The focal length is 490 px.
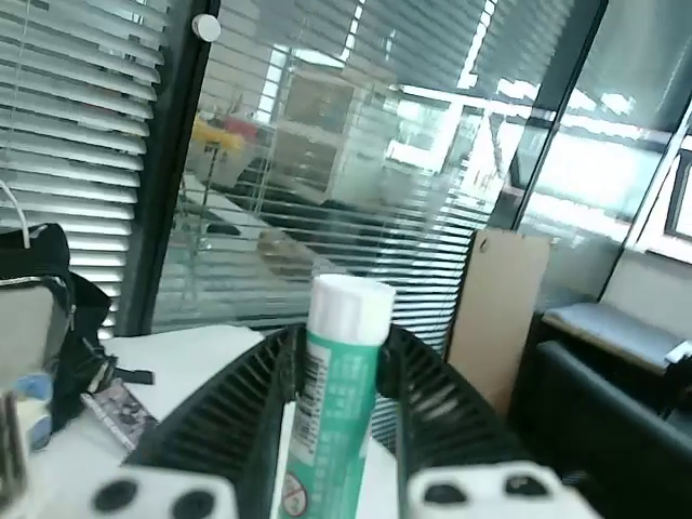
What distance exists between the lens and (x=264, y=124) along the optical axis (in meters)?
0.718

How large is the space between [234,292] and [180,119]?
28.8 centimetres

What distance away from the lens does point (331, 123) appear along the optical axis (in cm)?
79.0

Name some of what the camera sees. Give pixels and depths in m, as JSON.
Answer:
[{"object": "white cap", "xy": [351, 300], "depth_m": 0.118}, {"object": "glue stick", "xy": [337, 389], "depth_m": 0.121}]

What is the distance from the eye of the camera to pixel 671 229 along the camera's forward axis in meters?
1.717

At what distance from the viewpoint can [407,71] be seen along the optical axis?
0.836 metres

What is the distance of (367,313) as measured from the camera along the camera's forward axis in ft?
0.386

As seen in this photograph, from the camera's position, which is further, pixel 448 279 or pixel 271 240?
pixel 448 279

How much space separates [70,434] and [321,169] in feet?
1.693

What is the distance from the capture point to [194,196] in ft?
2.269

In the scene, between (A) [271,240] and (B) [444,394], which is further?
(A) [271,240]

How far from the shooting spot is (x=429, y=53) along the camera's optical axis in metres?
0.850

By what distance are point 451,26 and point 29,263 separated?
0.750m

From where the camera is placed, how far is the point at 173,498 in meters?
0.072

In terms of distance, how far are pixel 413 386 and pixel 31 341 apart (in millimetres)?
413

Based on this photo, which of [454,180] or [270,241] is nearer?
[270,241]

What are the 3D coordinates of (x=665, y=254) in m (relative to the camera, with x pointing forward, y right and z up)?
(1.574, 0.993, 0.017)

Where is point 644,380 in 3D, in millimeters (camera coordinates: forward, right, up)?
(1283, 756, -315)
